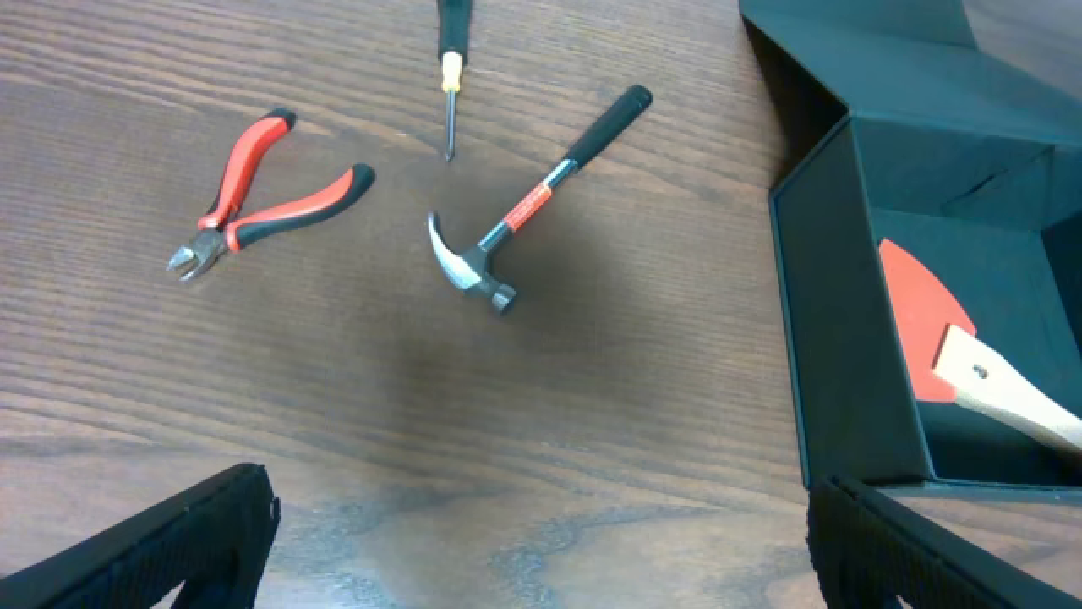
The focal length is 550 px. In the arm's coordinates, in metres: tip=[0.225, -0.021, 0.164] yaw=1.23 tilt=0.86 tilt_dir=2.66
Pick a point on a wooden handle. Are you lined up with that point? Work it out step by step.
Wooden handle: at (998, 395)
Where the gripper would land if lowered straight down: (483, 520)
Gap right in the picture ≈ 0.279 m
Gap up in the picture ≈ 0.065 m
Picture right, in the arm's axes = (cos(yaw), sin(yaw)) = (cos(1.23), sin(1.23)) = (0.334, 0.942)
Picture up, in the arm's axes = (-sin(yaw), cos(yaw)) = (-0.942, 0.334)
Move = gap right × picture right + gap up × picture up = 0.279 × (0.334, 0.942) + 0.065 × (-0.942, 0.334) = (0.032, 0.285) m
Goal = tip + move = (0.225, -0.021) + (0.032, 0.285) = (0.257, 0.264) m
Distance to move = √(0.032² + 0.285²) = 0.287 m
Lined up (within 0.02 m)? 0.287 ≥ 0.02, so no
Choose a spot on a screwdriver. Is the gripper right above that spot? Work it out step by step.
Screwdriver: at (448, 60)
Where the gripper would land if lowered straight down: (483, 520)
Gap right in the picture ≈ -0.035 m
Gap up in the picture ≈ 0.262 m
Picture right, in the arm's axes = (cos(yaw), sin(yaw)) = (cos(1.23), sin(1.23)) = (0.334, 0.942)
Picture up, in the arm's axes = (-sin(yaw), cos(yaw)) = (-0.942, 0.334)
Move = gap right × picture right + gap up × picture up = -0.035 × (0.334, 0.942) + 0.262 × (-0.942, 0.334) = (-0.258, 0.055) m
Goal = tip + move = (0.225, -0.021) + (-0.258, 0.055) = (-0.033, 0.034) m
Distance to move = √((-0.258)² + 0.055²) = 0.264 m
Lined up (within 0.02 m)? 0.264 ≥ 0.02, so no
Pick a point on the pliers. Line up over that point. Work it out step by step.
Pliers: at (227, 235)
Where the gripper would land if lowered straight down: (483, 520)
Gap right in the picture ≈ -0.137 m
Gap up in the picture ≈ 0.132 m
Picture right, in the arm's axes = (cos(yaw), sin(yaw)) = (cos(1.23), sin(1.23)) = (0.334, 0.942)
Picture up, in the arm's axes = (-sin(yaw), cos(yaw)) = (-0.942, 0.334)
Move = gap right × picture right + gap up × picture up = -0.137 × (0.334, 0.942) + 0.132 × (-0.942, 0.334) = (-0.170, -0.085) m
Goal = tip + move = (0.225, -0.021) + (-0.170, -0.085) = (0.055, -0.106) m
Distance to move = √((-0.170)² + (-0.085)²) = 0.190 m
Lined up before moving (within 0.02 m)? 0.190 ≥ 0.02, so no
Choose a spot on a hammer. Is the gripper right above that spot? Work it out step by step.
Hammer: at (467, 269)
Where the gripper would land if lowered straight down: (483, 520)
Gap right in the picture ≈ -0.015 m
Gap up in the picture ≈ 0.122 m
Picture right, in the arm's axes = (cos(yaw), sin(yaw)) = (cos(1.23), sin(1.23)) = (0.334, 0.942)
Picture up, in the arm's axes = (-sin(yaw), cos(yaw)) = (-0.942, 0.334)
Move = gap right × picture right + gap up × picture up = -0.015 × (0.334, 0.942) + 0.122 × (-0.942, 0.334) = (-0.120, 0.027) m
Goal = tip + move = (0.225, -0.021) + (-0.120, 0.027) = (0.105, 0.006) m
Distance to move = √((-0.120)² + 0.027²) = 0.123 m
Lined up (within 0.02 m)? 0.123 ≥ 0.02, so no
